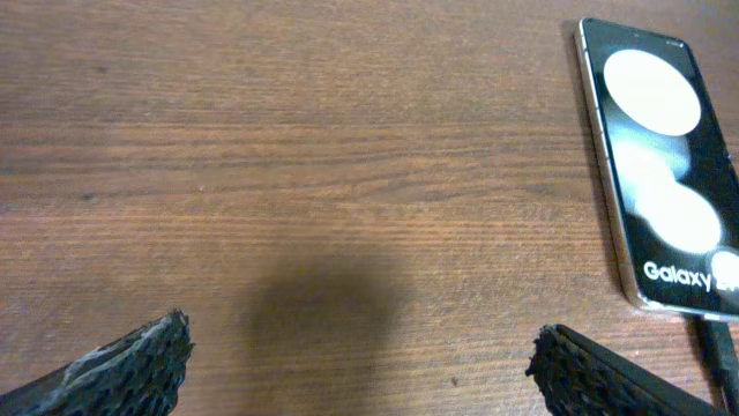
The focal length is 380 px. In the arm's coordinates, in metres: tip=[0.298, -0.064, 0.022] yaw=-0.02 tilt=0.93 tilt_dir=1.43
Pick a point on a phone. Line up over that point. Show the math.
Phone: at (667, 175)
Where the gripper would land: (351, 354)
Gap right in the picture ≈ 0.147 m
Gap up in the picture ≈ 0.082 m
Picture right, in the arm's axes = (cos(yaw), sin(yaw)) = (cos(-0.02), sin(-0.02)) = (1.000, -0.020)
Picture up, in the arm's axes = (-sin(yaw), cos(yaw)) = (0.020, 1.000)
Move = gap right × picture right + gap up × picture up = 0.147 × (1.000, -0.020) + 0.082 × (0.020, 1.000) = (0.149, 0.079) m
Target = tip + move = (0.298, -0.064) + (0.149, 0.079) = (0.447, 0.015) m
Length of the move = √(0.149² + 0.079²) = 0.169 m
Lined up already (within 0.02 m)? 0.169 ≥ 0.02, so no
